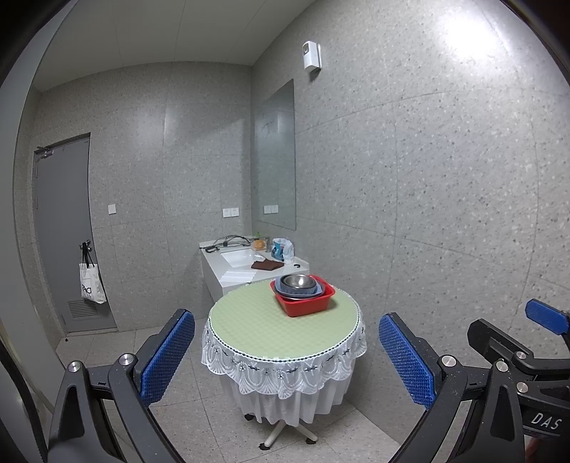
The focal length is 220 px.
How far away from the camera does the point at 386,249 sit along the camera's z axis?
881 millimetres

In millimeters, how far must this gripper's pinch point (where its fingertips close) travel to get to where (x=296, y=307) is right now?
641

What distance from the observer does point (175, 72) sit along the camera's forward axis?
5.031 ft

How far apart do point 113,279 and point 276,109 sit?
7.272ft

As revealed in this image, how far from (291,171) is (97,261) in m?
2.033

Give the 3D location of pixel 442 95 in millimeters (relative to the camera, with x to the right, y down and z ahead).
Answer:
(559, -533, 484)

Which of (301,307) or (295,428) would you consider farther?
(295,428)

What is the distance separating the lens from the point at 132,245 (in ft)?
5.782

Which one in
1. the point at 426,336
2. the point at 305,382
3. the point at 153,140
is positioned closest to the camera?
the point at 305,382

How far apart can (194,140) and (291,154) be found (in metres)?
1.091

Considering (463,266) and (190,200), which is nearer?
(463,266)

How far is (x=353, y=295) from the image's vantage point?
3.627ft

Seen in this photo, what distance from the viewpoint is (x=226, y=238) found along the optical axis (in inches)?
87.09

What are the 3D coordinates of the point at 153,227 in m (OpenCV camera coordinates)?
(-1.268, -0.186, 1.840)

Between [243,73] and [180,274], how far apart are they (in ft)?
7.593

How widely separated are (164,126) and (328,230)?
1.830 meters

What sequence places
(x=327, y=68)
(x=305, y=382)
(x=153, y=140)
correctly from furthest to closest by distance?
(x=153, y=140)
(x=327, y=68)
(x=305, y=382)

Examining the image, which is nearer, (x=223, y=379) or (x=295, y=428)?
(x=223, y=379)

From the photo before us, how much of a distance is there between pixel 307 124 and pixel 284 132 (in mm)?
321

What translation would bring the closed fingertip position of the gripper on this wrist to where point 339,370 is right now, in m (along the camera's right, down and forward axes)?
(0.173, 0.358, 0.472)

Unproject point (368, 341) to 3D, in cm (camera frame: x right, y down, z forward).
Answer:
(44.0, 49.7, 102.0)

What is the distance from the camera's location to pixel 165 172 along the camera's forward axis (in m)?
1.789

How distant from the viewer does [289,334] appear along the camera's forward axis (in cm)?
67.1

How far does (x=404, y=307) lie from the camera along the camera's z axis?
32.17 inches

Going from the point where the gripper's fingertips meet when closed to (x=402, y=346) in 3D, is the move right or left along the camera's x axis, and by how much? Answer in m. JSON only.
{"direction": "right", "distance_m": 0.055}

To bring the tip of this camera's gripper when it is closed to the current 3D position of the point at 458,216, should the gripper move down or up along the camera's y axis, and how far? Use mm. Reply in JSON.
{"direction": "up", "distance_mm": 136}

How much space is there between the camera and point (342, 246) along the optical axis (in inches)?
44.64
